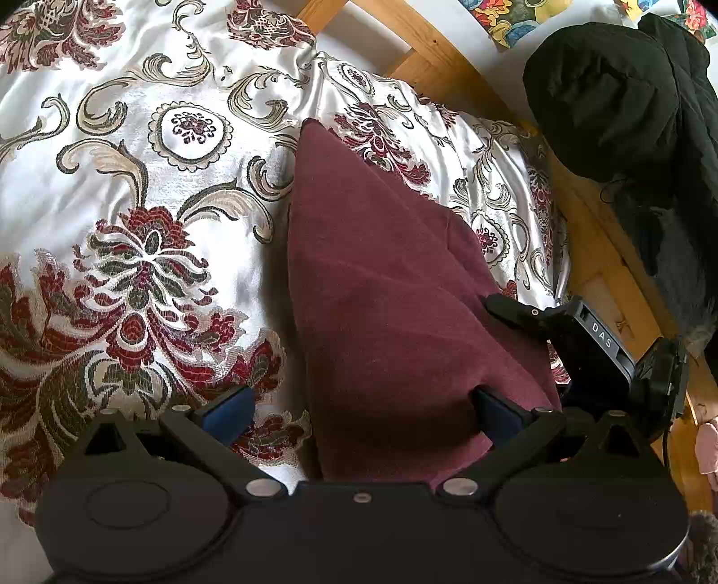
The floral bedspread at pixel column 135, row 180 lies at roughly 15.1 cm from the camera.
The maroon cloth at pixel column 381, row 288 sits 17.7 cm from the camera.
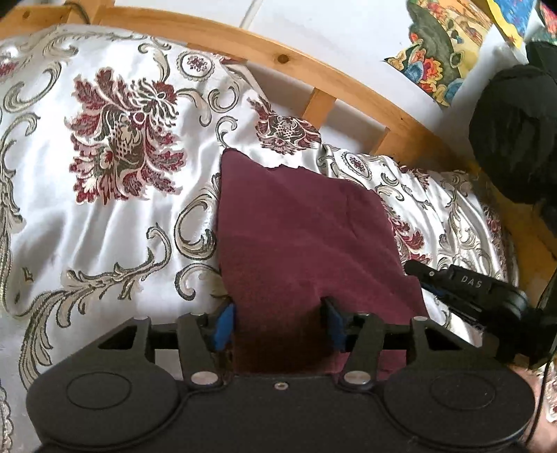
The patterned bedspread at pixel column 104, row 227 lies at roughly 17.8 cm from the camera.
The wooden bed rail at pixel column 278, row 56 sits 38.8 cm from the camera.
